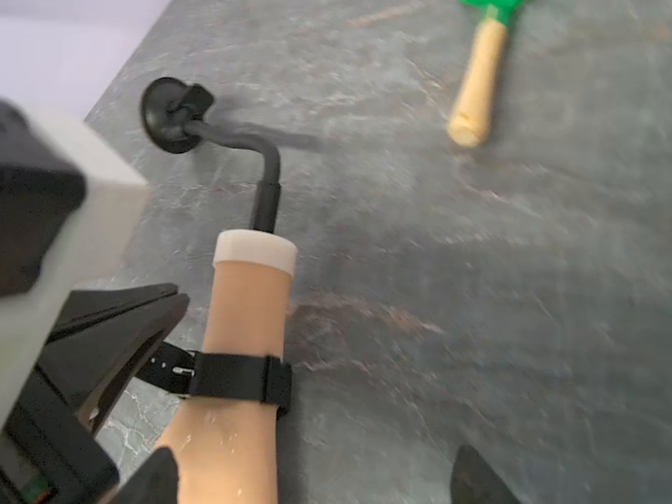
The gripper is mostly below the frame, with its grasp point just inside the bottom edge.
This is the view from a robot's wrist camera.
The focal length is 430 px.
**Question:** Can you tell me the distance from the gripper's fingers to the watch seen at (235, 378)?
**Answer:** Estimated at 129 mm.

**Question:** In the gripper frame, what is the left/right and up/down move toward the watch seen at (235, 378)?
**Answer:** Move the gripper 38 mm to the left and 72 mm down.

